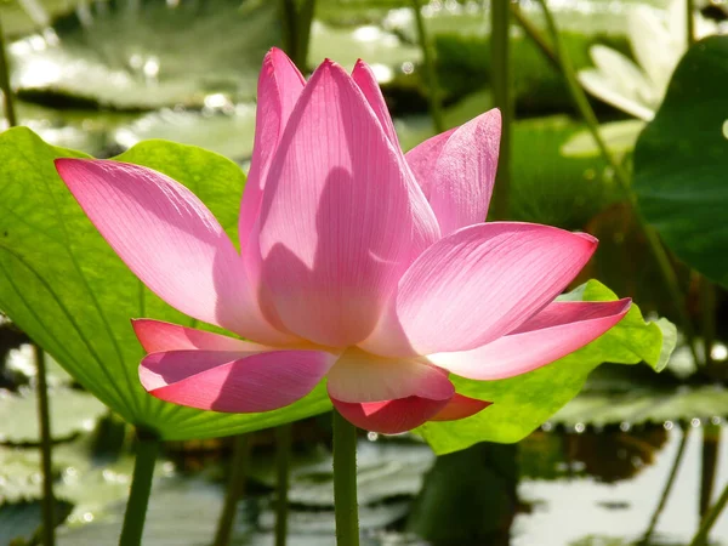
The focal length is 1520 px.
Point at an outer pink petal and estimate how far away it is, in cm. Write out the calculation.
Location: (335, 216)
Opposite edges: (330, 345), (337, 66)
Size in the image = √((337 - 330)² + (345 - 66)²) = 279 px
Physical size ≈ 10.0 cm
Distance from the camera = focal length × physical size / size in the image = 1520 × 10.0 / 279 = 54.5 cm
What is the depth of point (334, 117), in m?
0.537
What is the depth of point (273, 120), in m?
0.570
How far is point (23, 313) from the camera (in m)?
0.653
